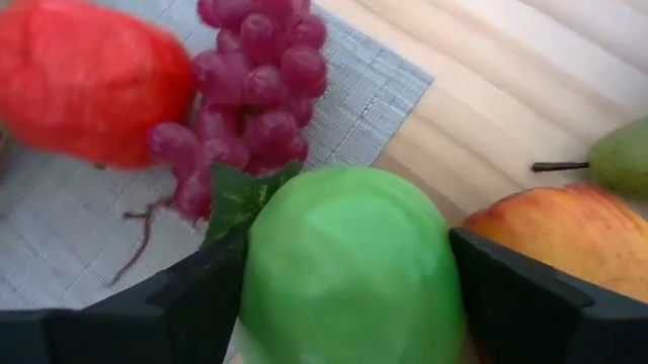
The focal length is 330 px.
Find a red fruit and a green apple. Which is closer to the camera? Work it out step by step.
Red fruit: at (87, 82), depth ≈ 11.5 cm
Green apple: at (348, 268), depth ≈ 8.2 cm
Comparison: 8.2 < 11.5
Answer: green apple
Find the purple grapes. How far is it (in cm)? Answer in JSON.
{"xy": [248, 96], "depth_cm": 12.8}
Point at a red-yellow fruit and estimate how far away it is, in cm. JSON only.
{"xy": [562, 238], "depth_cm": 9.8}
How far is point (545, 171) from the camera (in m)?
0.160
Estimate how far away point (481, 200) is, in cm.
15.9
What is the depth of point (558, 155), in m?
0.161
